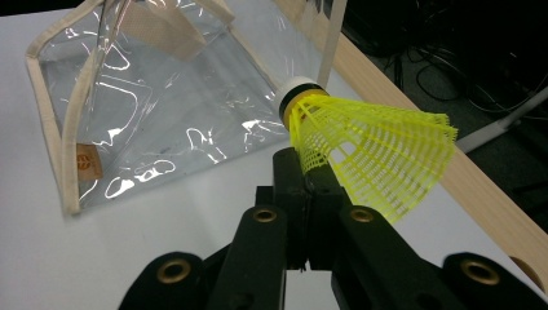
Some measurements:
Prompt: As seen in the photo, which lies farther from the camera: point (259, 234) or point (75, 181)?
Response: point (75, 181)

Prompt: Which is nearer to us in this shot, point (91, 144) or point (138, 131)?
Response: point (91, 144)

Prompt: Estimate the distance that separates point (138, 131) and point (259, 234). (in cm)
Response: 26.4

Prompt: Check whether the distance from the camera to point (142, 57) exceeds 25 centimeters.
Response: yes

Prompt: What's the depth to point (366, 85) (cm)?
Response: 41.9

Prompt: please estimate depth for point (133, 58)
(in cm)
Response: 33.6

